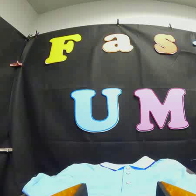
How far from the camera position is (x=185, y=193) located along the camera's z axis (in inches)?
3.03

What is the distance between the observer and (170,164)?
0.282m

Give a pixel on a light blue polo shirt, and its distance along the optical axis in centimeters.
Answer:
(123, 186), 21.4 centimeters

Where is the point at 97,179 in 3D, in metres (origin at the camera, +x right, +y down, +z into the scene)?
(-0.009, 0.203, 0.261)

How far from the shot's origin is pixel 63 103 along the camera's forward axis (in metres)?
0.870

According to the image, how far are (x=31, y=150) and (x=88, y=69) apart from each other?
718 millimetres

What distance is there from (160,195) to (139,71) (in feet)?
2.882

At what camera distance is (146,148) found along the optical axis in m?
0.775

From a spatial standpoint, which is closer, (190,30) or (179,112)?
(179,112)

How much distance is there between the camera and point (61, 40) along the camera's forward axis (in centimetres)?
101.1

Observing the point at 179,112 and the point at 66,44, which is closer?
the point at 179,112

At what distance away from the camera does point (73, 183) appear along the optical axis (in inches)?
9.20

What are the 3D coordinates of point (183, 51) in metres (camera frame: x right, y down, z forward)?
(0.630, -0.451, 0.894)

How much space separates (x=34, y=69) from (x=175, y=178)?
42.82 inches

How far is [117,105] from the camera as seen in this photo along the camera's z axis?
84.5 cm

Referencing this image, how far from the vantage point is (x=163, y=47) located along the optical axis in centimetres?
92.1

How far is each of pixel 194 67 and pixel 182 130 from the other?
550 millimetres
